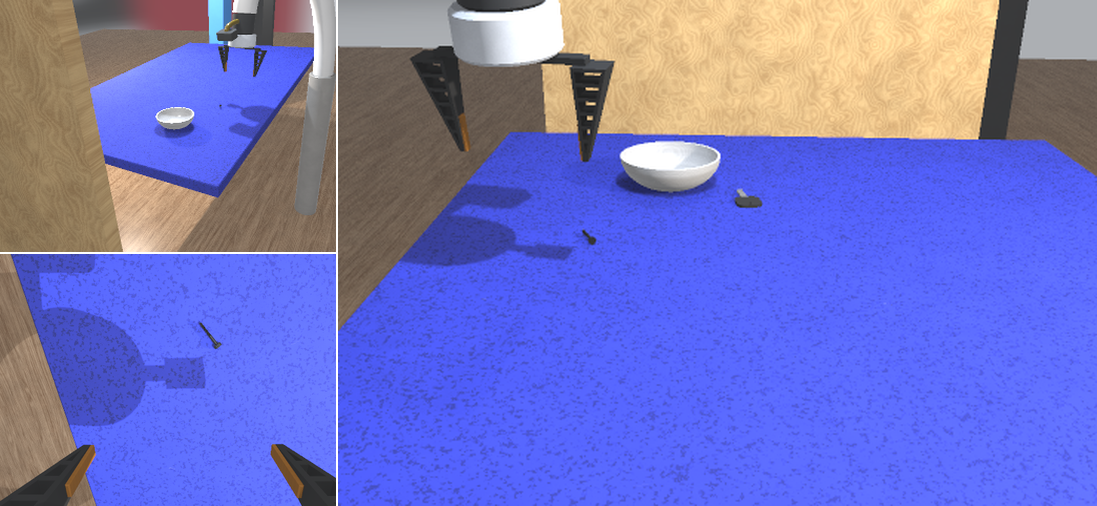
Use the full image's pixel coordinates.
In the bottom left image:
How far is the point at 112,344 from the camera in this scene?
0.215m

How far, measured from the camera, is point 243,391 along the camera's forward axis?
0.217 metres

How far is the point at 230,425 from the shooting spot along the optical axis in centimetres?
22.3

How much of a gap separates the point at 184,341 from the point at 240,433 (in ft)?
0.349

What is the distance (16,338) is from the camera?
83.9 cm

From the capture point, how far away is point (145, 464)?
236mm

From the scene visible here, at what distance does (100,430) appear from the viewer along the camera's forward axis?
9.12 inches

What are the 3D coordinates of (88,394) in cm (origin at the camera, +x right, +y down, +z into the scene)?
(-7.8, 1.5, 22.6)

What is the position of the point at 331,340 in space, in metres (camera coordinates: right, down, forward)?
(0.148, -0.036, 0.204)

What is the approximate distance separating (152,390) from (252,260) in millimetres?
145

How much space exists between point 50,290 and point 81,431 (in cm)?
13.7

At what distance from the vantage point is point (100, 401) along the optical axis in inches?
8.90

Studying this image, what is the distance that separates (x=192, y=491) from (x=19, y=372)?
86.5cm

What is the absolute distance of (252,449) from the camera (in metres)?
0.226

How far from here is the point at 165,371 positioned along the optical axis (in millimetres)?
217

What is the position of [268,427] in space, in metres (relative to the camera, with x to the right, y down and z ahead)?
(0.100, 0.047, 0.221)

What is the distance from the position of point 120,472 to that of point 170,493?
2.26 inches
